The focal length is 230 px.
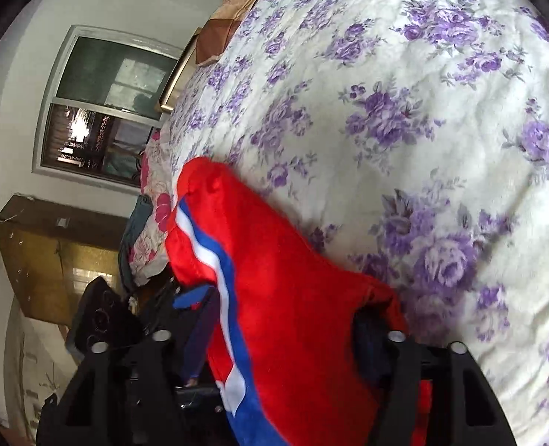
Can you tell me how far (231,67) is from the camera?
339 mm

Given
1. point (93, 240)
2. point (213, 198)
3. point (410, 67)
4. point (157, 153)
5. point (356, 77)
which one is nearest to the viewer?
point (410, 67)

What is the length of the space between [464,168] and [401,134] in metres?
0.039

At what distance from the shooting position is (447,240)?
0.074 metres

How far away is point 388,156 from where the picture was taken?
10.4cm

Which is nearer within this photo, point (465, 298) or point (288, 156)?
point (465, 298)

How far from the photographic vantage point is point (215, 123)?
1.045ft

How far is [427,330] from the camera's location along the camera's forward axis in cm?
7.2

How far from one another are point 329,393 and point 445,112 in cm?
14.8

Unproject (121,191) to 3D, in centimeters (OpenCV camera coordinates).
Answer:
(-122.7, -26.5, 151.9)

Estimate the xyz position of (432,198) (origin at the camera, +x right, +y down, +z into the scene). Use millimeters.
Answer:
(69, -12, 82)

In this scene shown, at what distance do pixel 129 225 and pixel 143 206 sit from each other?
0.326 feet

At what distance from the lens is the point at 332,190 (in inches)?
5.07

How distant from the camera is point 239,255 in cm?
15.1

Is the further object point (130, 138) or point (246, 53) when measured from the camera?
point (130, 138)

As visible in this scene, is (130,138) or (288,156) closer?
(288,156)

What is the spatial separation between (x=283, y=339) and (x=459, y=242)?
0.326ft

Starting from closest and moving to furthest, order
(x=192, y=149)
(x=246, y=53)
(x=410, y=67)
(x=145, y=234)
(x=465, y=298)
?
(x=465, y=298)
(x=410, y=67)
(x=246, y=53)
(x=192, y=149)
(x=145, y=234)

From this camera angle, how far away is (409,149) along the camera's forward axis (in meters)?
0.094

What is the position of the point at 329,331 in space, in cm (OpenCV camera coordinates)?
(2.5, 5.0, 9.4)

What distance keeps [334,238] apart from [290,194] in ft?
0.148

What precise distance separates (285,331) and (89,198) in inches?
77.03

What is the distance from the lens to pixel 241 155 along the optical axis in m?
0.212
